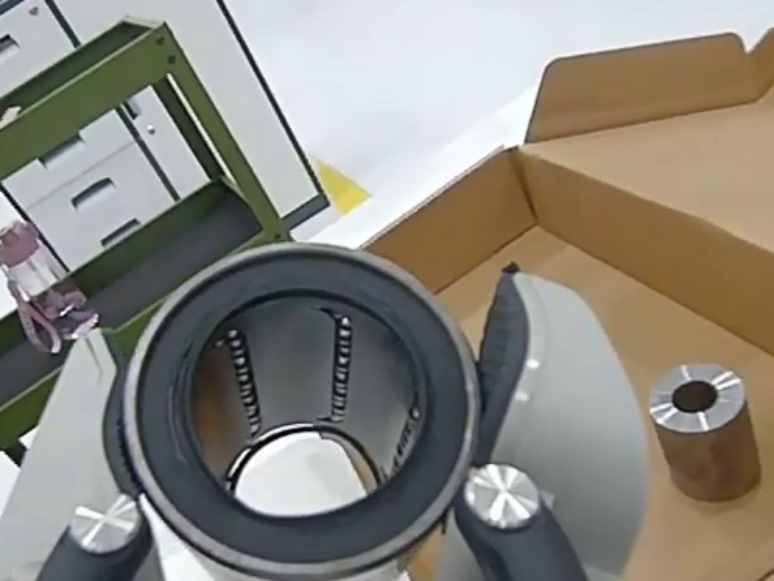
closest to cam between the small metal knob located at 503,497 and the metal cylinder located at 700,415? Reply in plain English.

Should be the small metal knob.

